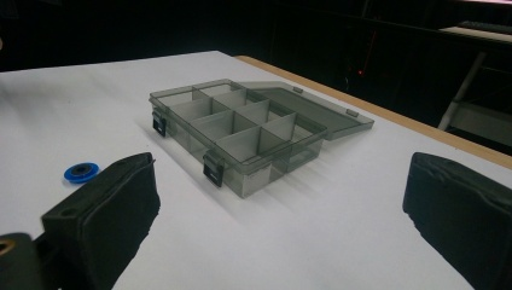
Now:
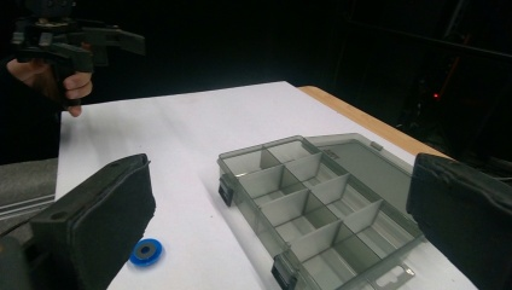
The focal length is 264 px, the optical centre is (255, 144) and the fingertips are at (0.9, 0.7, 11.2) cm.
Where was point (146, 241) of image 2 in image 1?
[80, 163]
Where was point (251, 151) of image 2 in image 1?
[183, 92]
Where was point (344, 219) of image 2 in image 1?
[263, 125]
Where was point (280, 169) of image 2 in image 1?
[209, 101]
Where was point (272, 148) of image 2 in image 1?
[203, 89]
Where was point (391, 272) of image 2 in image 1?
[300, 153]
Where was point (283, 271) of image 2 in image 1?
[210, 164]
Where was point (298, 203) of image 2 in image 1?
[226, 125]
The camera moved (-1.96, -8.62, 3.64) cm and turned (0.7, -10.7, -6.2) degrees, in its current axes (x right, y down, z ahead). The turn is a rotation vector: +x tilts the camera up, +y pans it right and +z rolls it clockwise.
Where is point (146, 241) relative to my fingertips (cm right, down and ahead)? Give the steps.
In image 1: (80, 163)
Lens distortion: small
Corrected for the turn = (80, 163) rotated by (-0.7, 10.7, 6.2) degrees = (143, 150)
Shift in y = 150 - 241 = -91 px
Pixels from centre = 150 - 144 = 6 px
Depth = (focal length × move down - pixels from centre × move ahead) / shift = (264 × (-8.62) - 6 × 3.64) / (-91) = (-2275.68 - 21.84) / (-91) = -2297.52 / (-91) = 25.2 cm
Right of the camera ≈ -10.6 cm
Down from the camera ≈ 9.4 cm
Offset = (right, down, depth) - fingertips = (-10.6, 9.4, 25.2) - (0.9, 0.7, 11.2) = (-11.5, 8.7, 14.0) cm
Between the fingers? no
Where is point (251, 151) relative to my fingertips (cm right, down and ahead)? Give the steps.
In image 1: (183, 92)
Lens distortion: small
Corrected for the turn = (183, 92) rotated by (-0.7, 10.7, 6.2) degrees = (240, 92)
Shift in y = 92 - 151 = -59 px
Pixels from centre = 92 - 144 = -52 px
Depth = (focal length × move down - pixels from centre × move ahead) / shift = (264 × (-8.62) - (-52) × 3.64) / (-59) = (-2275.68 - (-189.28)) / (-59) = -2086.4 / (-59) = 35.4 cm
Right of the camera = (x - centre x) × depth / focal length = (251 - 255) × 35.4 / 264 = -0.5 cm
Down from the camera = (y - centre y) × depth / focal length = (151 - 144) × 35.4 / 264 = 0.9 cm
Offset = (right, down, depth) - fingertips = (-0.5, 0.9, 35.4) - (0.9, 0.7, 11.2) = (-1.4, 0.2, 24.2) cm
Between the fingers? no
